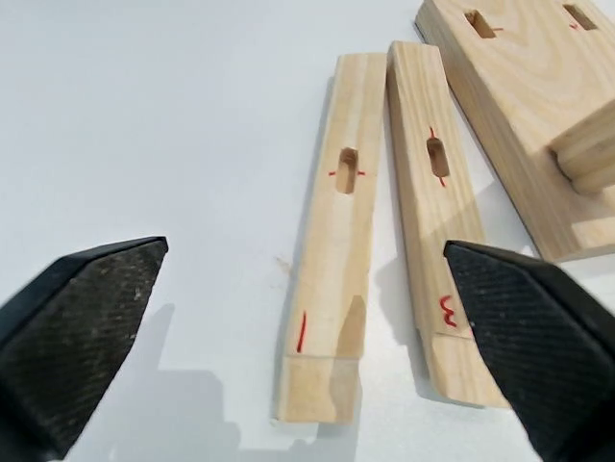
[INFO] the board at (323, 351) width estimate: 3.5 centimeters
